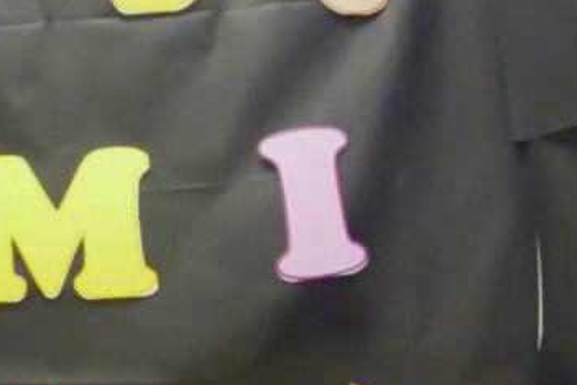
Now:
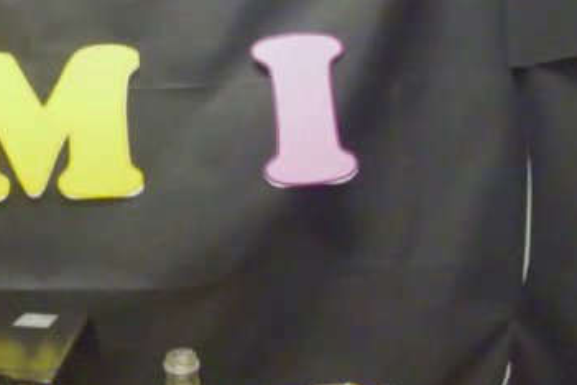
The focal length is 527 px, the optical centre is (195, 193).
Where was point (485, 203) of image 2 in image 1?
[496, 278]
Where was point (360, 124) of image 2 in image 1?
[368, 215]
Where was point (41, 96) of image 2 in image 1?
[54, 199]
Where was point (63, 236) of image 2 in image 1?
[81, 334]
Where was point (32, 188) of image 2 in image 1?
[48, 289]
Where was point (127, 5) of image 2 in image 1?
[134, 106]
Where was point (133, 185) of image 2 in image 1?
[148, 285]
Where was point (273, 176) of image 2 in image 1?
[285, 271]
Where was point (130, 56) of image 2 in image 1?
[140, 158]
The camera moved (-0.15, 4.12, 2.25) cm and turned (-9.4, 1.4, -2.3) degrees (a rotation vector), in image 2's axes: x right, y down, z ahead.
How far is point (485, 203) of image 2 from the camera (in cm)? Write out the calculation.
Same point in image 1: (496, 278)
Lens distortion: too large to triangulate
Estimated depth ≈ 92.2 cm
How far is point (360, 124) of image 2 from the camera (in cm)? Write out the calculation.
Same point in image 1: (368, 215)
Lens distortion: too large to triangulate
Estimated depth ≈ 90.8 cm
